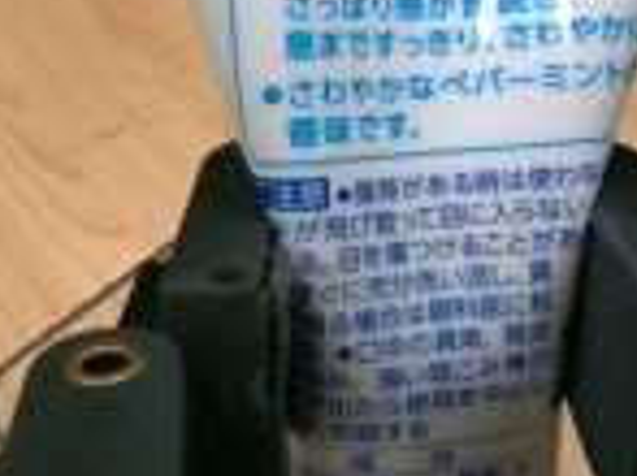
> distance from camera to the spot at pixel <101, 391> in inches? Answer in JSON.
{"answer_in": 2.6}
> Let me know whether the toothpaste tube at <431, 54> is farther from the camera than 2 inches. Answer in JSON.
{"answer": true}
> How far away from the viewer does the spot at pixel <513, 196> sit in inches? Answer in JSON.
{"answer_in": 3.2}
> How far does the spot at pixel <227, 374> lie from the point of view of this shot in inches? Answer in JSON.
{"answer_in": 3.0}
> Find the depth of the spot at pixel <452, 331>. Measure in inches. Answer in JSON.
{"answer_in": 3.3}
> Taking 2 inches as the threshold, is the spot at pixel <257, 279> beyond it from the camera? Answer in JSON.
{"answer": true}
